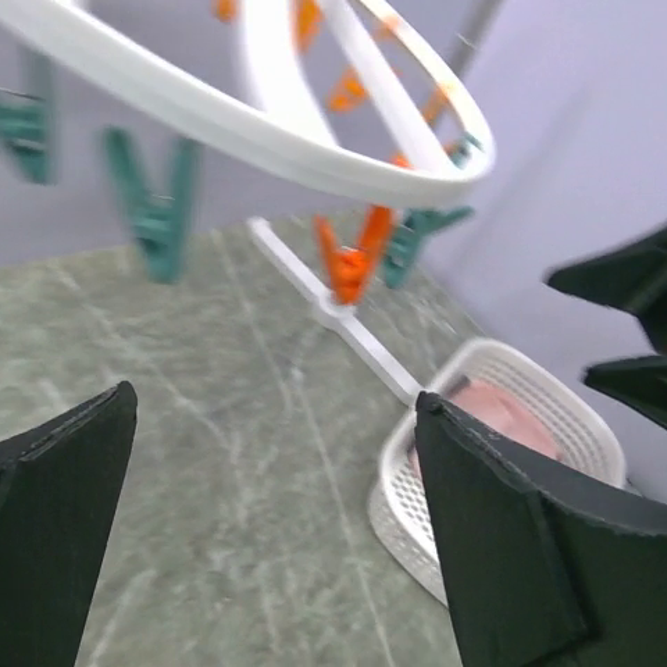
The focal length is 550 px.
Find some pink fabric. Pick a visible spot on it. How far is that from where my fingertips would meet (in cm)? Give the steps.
Where the fingertips would meet: at (273, 401), depth ≈ 14.9 cm
Pink fabric: at (481, 399), depth ≈ 74.1 cm
Ahead = object depth − fingertip depth = 74.1 − 14.9 = 59.2 cm
Right of the fingertips ≈ 26.0 cm
Down from the fingertips ≈ 6.8 cm
Total distance = √(ahead² + right² + down²) = √(59.2² + 26.0² + 6.8²) = 65.0 cm
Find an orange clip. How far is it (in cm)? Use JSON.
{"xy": [350, 267], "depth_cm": 23.9}
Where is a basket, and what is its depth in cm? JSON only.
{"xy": [592, 450], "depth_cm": 66.9}
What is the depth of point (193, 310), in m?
0.691
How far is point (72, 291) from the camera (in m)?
0.641
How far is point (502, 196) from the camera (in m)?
0.862
